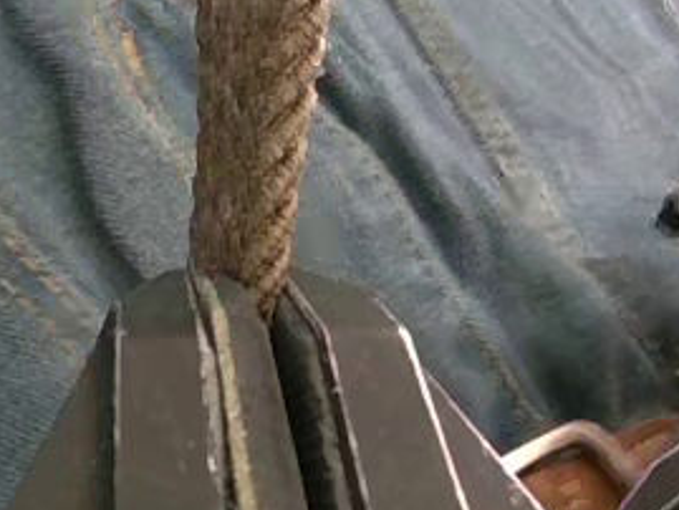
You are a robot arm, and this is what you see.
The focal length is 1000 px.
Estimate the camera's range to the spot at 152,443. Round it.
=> It's 6 cm away.
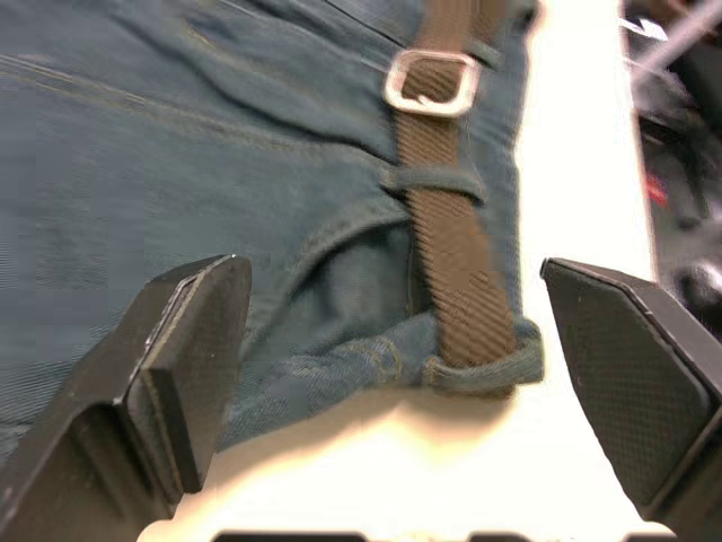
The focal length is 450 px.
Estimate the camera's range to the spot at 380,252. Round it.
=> It's 19 cm away.
